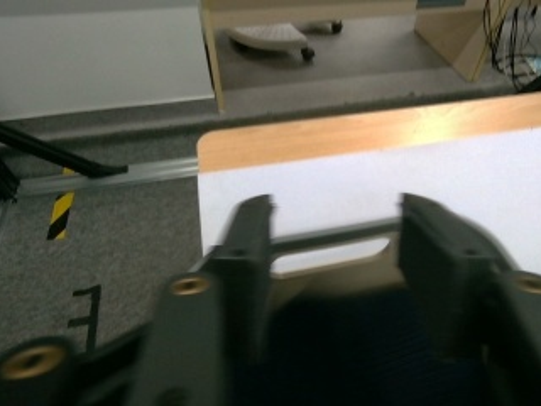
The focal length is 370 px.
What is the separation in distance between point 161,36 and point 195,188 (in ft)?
1.710

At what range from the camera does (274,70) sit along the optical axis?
170.4 centimetres

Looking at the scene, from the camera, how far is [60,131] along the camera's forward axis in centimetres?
143.6

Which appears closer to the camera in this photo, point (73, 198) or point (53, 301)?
point (53, 301)

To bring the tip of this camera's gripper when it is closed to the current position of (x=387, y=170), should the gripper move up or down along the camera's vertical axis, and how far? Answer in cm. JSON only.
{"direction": "up", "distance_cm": 4.3}

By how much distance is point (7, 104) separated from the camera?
4.294 ft

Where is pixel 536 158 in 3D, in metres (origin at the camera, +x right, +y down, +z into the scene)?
(0.303, -0.051, 0.392)

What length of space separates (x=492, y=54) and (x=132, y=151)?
1591 millimetres

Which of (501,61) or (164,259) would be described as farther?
(501,61)

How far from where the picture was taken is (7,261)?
1058 millimetres

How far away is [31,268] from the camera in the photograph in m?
1.042

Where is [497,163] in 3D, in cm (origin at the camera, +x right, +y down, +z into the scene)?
(25.3, -4.4, 38.9)

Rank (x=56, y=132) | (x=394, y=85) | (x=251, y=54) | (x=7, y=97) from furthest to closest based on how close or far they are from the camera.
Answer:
(x=251, y=54), (x=394, y=85), (x=56, y=132), (x=7, y=97)

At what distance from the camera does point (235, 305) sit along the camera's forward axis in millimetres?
78

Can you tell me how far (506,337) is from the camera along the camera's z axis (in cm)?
5.8

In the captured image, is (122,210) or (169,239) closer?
(169,239)

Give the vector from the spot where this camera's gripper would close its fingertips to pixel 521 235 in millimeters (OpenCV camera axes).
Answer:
(216, 23, 212)

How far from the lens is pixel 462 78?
1.639 meters

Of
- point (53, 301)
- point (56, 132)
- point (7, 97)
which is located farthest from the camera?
point (56, 132)

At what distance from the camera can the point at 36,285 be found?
100.6 centimetres

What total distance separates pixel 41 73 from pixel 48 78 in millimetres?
23

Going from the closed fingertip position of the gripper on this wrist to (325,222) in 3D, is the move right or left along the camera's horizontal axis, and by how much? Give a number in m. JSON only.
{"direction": "right", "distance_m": 0.034}

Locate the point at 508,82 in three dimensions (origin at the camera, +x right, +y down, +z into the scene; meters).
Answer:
(1.098, -0.559, 1.606)

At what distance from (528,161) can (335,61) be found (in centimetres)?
150.5

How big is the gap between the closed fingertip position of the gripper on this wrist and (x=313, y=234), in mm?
112

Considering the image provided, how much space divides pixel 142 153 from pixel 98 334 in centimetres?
65.9

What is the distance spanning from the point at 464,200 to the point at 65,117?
1436mm
